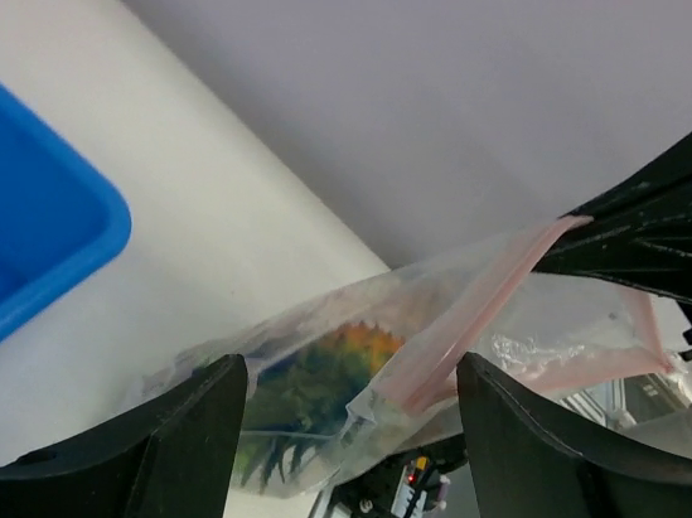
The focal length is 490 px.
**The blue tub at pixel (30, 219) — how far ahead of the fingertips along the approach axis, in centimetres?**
20.7

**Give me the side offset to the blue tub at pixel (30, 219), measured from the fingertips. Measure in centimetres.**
24.6 left

